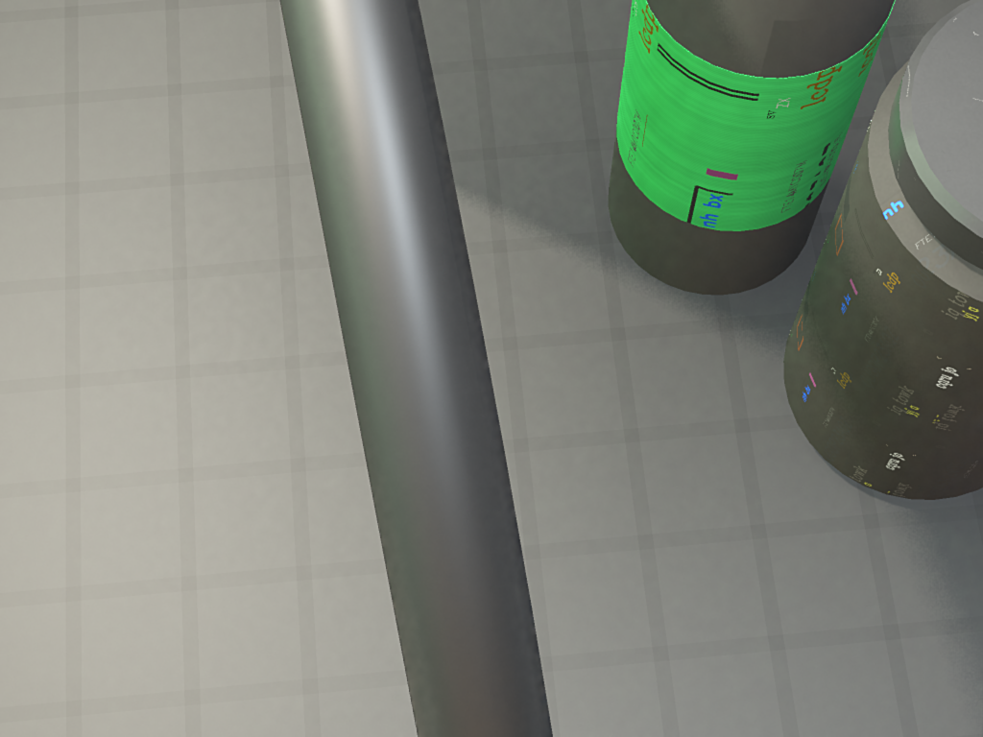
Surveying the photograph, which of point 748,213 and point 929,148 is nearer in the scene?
point 929,148

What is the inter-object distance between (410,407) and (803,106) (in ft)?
0.84

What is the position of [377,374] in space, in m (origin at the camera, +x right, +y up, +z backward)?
(-0.011, -0.001, -0.178)

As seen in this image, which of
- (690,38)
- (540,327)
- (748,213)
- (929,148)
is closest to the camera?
(929,148)

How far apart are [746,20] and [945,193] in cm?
5.9

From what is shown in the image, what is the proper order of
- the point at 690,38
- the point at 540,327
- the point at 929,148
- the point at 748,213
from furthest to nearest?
the point at 540,327 → the point at 748,213 → the point at 690,38 → the point at 929,148

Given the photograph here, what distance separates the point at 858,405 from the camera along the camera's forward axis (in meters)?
0.44

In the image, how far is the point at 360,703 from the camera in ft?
1.50

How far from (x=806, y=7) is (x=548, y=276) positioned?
0.15 metres

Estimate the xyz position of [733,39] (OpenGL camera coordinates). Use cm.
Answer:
(5.3, 7.2, -38.7)

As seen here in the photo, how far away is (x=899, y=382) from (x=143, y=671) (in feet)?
0.68

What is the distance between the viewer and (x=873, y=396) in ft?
1.41

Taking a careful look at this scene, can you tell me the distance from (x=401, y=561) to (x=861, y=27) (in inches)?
9.68

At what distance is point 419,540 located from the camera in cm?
17.9

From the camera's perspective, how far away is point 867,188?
14.97 inches

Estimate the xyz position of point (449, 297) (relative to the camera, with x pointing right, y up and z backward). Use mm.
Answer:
(-4, 7, -178)

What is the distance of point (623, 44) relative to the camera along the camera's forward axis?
536 millimetres

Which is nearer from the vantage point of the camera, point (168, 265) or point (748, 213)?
point (748, 213)

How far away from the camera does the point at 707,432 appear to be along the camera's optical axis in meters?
0.49

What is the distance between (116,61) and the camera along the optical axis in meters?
0.53

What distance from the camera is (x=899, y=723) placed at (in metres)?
0.46

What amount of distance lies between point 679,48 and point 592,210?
11.6cm

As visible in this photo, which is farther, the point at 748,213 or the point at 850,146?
the point at 850,146
